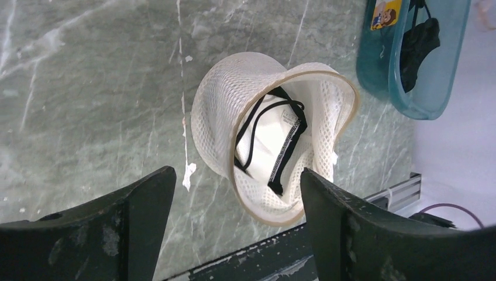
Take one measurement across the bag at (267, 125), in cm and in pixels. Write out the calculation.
True size ≈ 10.5 cm
Endpoints: (241, 203), (287, 70)
Size in pixels = √((287 − 241)² + (203 − 70)²) = 141 px
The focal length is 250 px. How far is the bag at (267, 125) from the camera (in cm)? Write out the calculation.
Distance = focal length × true size ÷ size in pixels = 250 × 10.5 ÷ 141 = 18.6 cm
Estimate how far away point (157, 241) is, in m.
0.122
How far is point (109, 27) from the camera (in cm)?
23.4
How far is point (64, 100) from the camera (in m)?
0.222
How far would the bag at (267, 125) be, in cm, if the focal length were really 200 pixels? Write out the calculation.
Distance = focal length × true size ÷ size in pixels = 200 × 10.5 ÷ 141 = 14.9 cm
